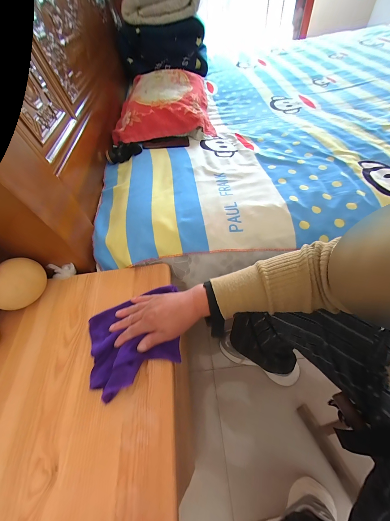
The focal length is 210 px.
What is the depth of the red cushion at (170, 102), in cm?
78.5
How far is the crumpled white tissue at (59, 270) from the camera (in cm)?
45.4
